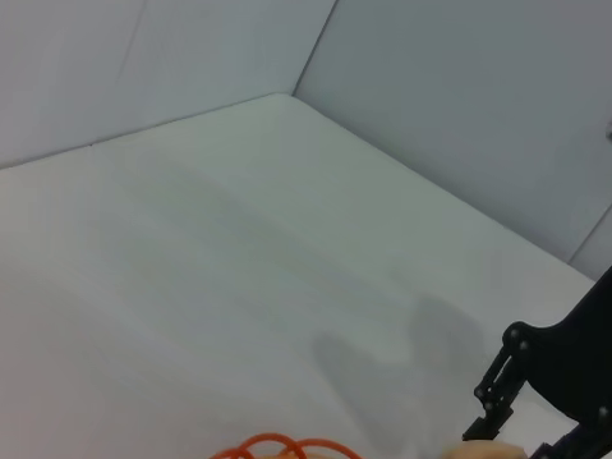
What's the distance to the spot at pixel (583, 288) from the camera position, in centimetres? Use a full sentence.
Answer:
The spot at pixel (583, 288) sits 86.2 cm from the camera.
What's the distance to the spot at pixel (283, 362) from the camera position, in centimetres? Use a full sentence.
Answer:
The spot at pixel (283, 362) sits 51.2 cm from the camera.
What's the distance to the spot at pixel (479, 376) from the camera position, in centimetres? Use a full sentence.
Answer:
The spot at pixel (479, 376) sits 61.2 cm from the camera.
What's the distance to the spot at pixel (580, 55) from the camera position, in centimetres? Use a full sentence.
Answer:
The spot at pixel (580, 55) sits 81.8 cm from the camera.
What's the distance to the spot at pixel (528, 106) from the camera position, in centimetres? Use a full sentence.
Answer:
The spot at pixel (528, 106) sits 85.3 cm from the camera.
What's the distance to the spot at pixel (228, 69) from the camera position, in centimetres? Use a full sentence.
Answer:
The spot at pixel (228, 69) sits 75.3 cm from the camera.
